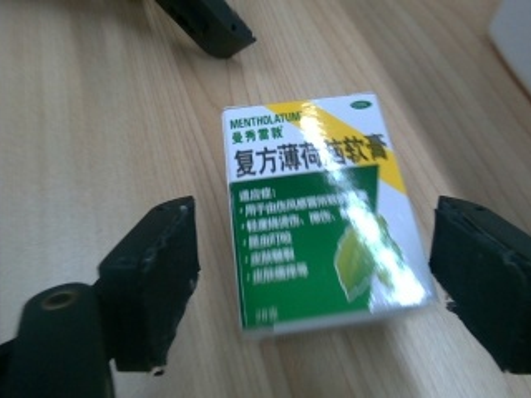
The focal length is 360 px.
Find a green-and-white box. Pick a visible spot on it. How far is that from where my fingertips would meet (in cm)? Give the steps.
Where the fingertips would meet: pixel (311, 219), depth ≈ 11.2 cm
Green-and-white box: pixel (331, 262), depth ≈ 8.6 cm
Forward = object depth − fingertip depth = 8.6 − 11.2 = -2.6 cm
Right of the fingertips ≈ 0.3 cm
Down from the fingertips ≈ 0.9 cm
Straight-line distance = √(forward² + right² + down²) = √((-2.6)² + 0.3² + 0.9²) = 2.8 cm
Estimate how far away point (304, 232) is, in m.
0.09
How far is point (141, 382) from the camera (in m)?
0.12
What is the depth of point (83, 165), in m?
0.15
